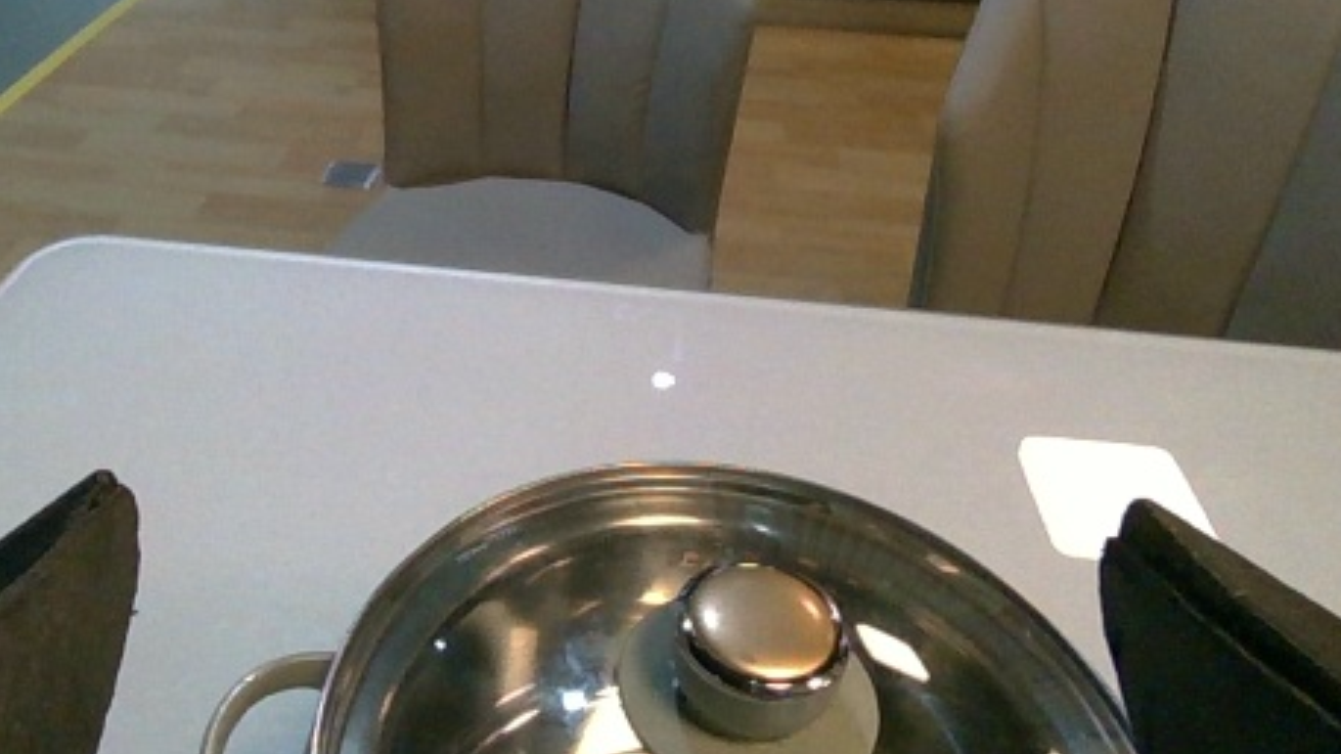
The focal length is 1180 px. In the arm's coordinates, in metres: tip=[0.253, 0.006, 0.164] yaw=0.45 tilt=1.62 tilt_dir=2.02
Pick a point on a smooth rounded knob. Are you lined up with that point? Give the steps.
Smooth rounded knob: at (752, 641)
Where the gripper would land if lowered vertically: below the image
Offset right in the image ≈ 0.058 m
Offset up in the image ≈ 0.141 m
Image right, in the arm's axes = (cos(yaw), sin(yaw)) = (cos(0.45), sin(0.45)) = (0.900, 0.435)
Image up, in the arm's axes = (-sin(yaw), cos(yaw)) = (-0.435, 0.900)
Move = offset right * image right + offset up * image up = 0.058 * (0.900, 0.435) + 0.141 * (-0.435, 0.900) = (-0.009, 0.152) m
Goal = tip + move = (0.253, 0.006) + (-0.009, 0.152) = (0.244, 0.158) m
Length of the move = sqrt((-0.009)^2 + 0.152^2) = 0.152 m
Lined up (within 0.02 m)? 0.152 >= 0.02, so no
